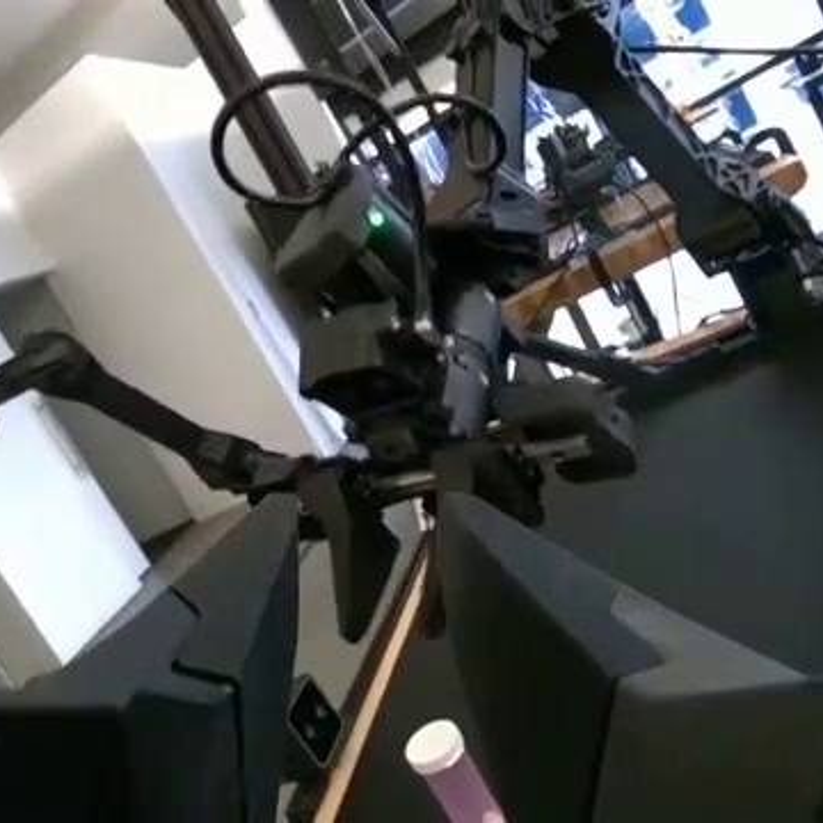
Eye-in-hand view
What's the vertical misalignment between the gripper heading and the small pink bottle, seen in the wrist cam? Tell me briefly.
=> Moving 20.3 cm down aligns it.
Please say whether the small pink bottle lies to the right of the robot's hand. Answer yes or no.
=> Yes.
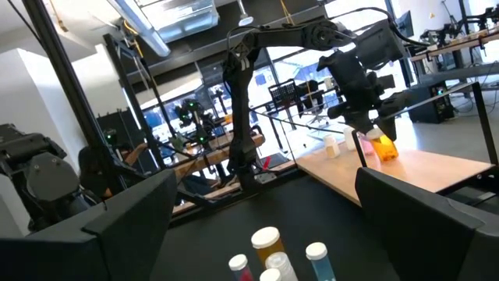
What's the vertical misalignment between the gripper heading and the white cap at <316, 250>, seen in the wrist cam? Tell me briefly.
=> Moving 18.6 cm down aligns it.
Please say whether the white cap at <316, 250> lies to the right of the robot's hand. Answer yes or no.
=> Yes.
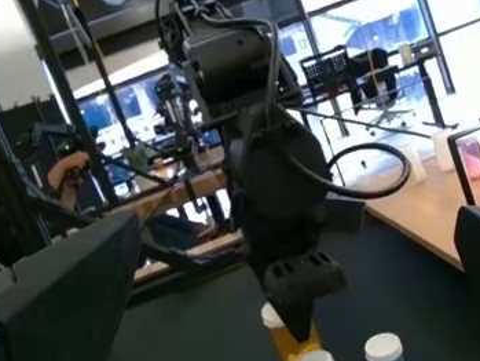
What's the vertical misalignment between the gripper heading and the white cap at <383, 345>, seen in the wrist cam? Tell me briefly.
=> Moving 18.8 cm down aligns it.
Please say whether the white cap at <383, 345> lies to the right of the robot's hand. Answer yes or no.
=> Yes.
